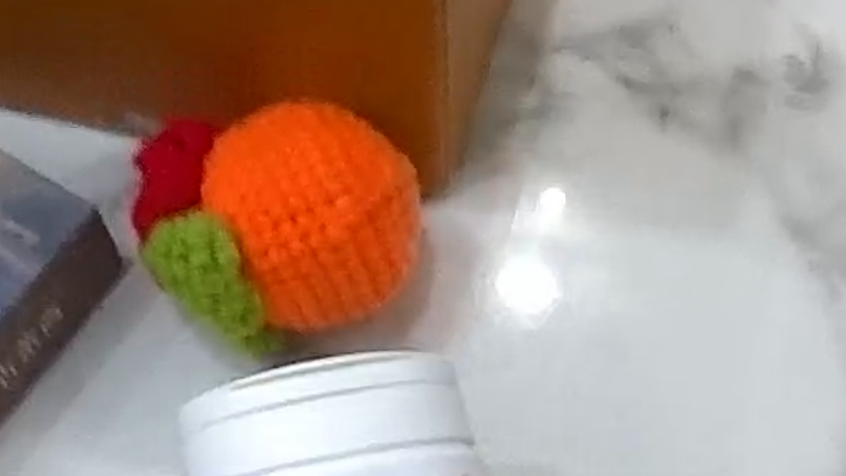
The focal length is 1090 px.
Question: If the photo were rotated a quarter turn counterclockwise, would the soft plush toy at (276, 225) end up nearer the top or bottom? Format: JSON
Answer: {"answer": "bottom"}

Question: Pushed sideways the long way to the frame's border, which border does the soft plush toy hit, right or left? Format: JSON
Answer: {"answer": "right"}

